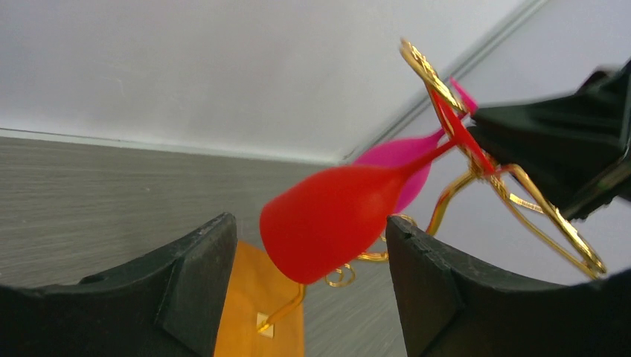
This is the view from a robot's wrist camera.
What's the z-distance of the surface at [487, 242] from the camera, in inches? Approx. 32.2 inches
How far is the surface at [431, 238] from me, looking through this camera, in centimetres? Approx. 10.8 centimetres
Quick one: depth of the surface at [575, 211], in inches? Approx. 8.6 inches
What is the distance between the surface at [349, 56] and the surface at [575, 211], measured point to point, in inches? Approx. 18.1 inches
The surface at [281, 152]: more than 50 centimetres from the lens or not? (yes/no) Yes
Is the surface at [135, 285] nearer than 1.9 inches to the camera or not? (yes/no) No
